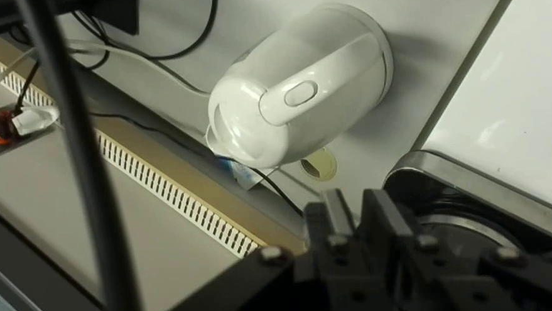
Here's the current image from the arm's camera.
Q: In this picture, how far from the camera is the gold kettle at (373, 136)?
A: Not in this picture
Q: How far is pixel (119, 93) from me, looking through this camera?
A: 0.978 m
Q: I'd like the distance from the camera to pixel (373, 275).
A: 0.109 m
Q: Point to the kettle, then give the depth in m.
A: (301, 87), 0.434 m
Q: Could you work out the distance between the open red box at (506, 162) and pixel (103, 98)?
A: Open red box not visible
